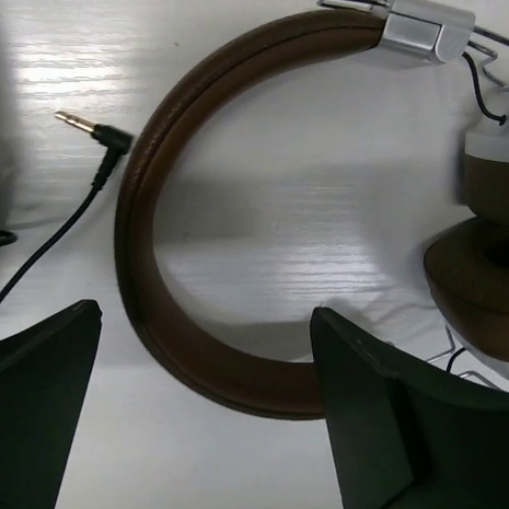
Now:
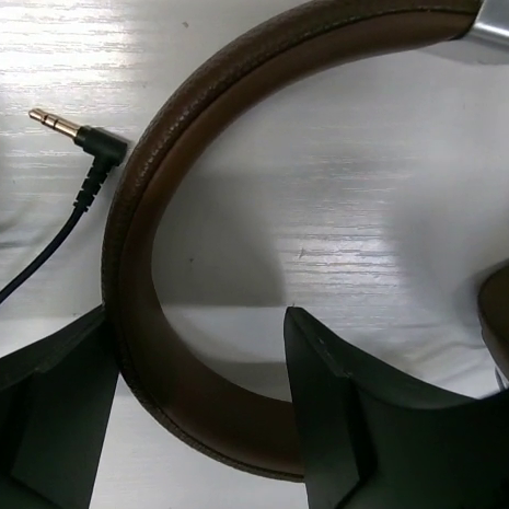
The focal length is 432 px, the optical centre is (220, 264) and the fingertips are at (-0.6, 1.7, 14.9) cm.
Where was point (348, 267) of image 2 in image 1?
[316, 239]
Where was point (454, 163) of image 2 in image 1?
[394, 149]
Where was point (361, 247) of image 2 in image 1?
[325, 222]
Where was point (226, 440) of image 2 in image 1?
[227, 388]
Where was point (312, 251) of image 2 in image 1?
[285, 225]
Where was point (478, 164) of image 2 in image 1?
[413, 150]
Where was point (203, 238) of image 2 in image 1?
[195, 216]
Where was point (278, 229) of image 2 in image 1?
[256, 207]
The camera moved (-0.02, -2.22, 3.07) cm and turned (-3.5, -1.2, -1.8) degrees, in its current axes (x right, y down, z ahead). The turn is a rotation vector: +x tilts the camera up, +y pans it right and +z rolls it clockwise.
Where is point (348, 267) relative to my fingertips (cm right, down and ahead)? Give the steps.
In image 1: (316, 239)
Lens distortion: small
With the camera's turn undone = (316, 239) rotated by (3.5, 1.2, 1.8) degrees = (327, 215)
Shift in y = 215 - 267 = -52 px
Pixels from centre = 215 - 264 = -49 px
Depth = (focal length × move down - pixels from centre × move ahead) / shift = (432 × (-2.22) - (-49) × 3.07) / (-52) = (-959.04 - (-150.43)) / (-52) = -808.61 / (-52) = 15.6 cm
Right of the camera = (x - centre x) × depth / focal length = (348 - 220) × 15.6 / 432 = 4.6 cm
Down from the camera = (y - centre y) × depth / focal length = (267 - 264) × 15.6 / 432 = 0.1 cm
Offset = (right, down, depth) - fingertips = (4.6, 0.1, 15.6) - (-0.6, 1.7, 14.9) = (5.2, -1.6, 0.7) cm
Between the fingers? no
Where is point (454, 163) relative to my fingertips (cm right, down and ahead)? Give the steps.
In image 1: (394, 149)
Lens distortion: small
With the camera's turn undone = (394, 149) rotated by (3.5, 1.2, 1.8) degrees = (412, 125)
Shift in x = 412 - 454 = -42 px
Pixels from centre = 412 - 220 = 192 px
Depth = (focal length × move right - pixels from centre × move ahead) / shift = (432 × (-0.02) - 192 × 3.07) / (-42) = (-8.64 - 589.44) / (-42) = -598.08 / (-42) = 14.2 cm
Right of the camera = (x - centre x) × depth / focal length = (454 - 220) × 14.2 / 432 = 7.7 cm
Down from the camera = (y - centre y) × depth / focal length = (163 - 264) × 14.2 / 432 = -3.3 cm
Offset = (right, down, depth) - fingertips = (7.7, -3.3, 14.2) - (-0.6, 1.7, 14.9) = (8.3, -5.0, -0.7) cm
Between the fingers? no
